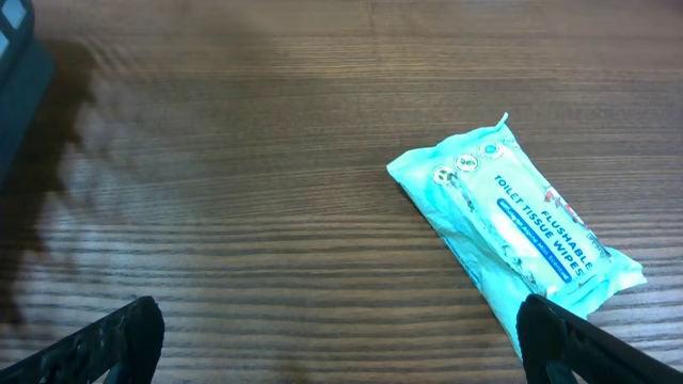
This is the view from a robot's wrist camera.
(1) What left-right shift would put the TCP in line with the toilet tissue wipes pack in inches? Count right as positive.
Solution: 3.5
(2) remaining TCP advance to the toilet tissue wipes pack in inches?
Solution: 3.3
